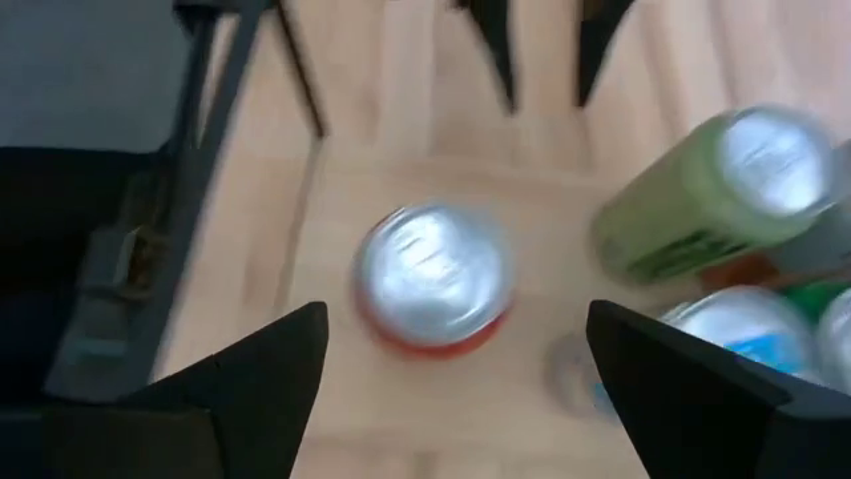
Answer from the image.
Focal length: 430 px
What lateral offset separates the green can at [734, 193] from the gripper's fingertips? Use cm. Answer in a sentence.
Relative to the jaws, the side-to-side position of the green can at [734, 193] is 12.8 centimeters right.
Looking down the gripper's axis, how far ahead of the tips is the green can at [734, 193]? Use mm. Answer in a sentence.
Depth-wise, along the approach, the green can at [734, 193] lies in front of the fingers by 89 millimeters.
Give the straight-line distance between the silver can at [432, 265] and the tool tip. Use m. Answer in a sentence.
The silver can at [432, 265] is located 0.060 meters from the end effector's fingertips.
